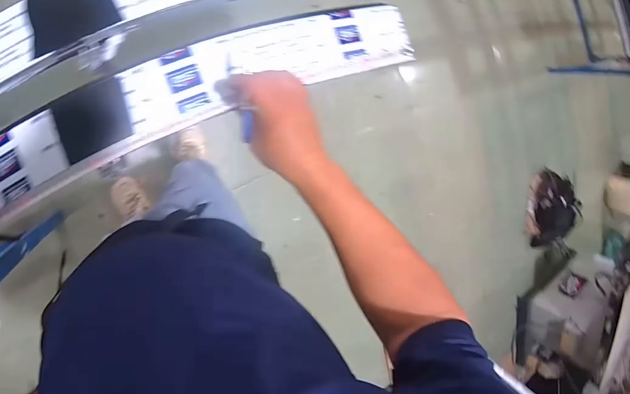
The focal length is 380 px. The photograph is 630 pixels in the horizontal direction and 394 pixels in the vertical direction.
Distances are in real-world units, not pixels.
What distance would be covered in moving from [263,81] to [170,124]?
0.415ft

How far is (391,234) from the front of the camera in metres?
0.41

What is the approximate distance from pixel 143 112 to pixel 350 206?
0.27 metres

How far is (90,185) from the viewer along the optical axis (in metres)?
1.16

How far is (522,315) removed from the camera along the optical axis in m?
2.44

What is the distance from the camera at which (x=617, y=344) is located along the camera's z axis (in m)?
1.55

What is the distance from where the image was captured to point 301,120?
0.42 meters

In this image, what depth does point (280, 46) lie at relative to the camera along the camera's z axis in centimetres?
49.1

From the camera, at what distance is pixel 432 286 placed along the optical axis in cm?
38.4

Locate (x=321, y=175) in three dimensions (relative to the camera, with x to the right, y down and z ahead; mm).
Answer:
(7, -24, 420)

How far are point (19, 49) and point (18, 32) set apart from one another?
2.5 cm

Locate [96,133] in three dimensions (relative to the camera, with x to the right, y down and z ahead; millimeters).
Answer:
(-262, -89, 399)

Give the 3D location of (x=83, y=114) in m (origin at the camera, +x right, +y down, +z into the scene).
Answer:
(-0.277, -0.116, 0.390)

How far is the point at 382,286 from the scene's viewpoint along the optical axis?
39.3cm

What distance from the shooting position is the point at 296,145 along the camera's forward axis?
41.5 cm

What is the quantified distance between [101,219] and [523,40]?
272.3 cm

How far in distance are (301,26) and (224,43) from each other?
4.53 inches
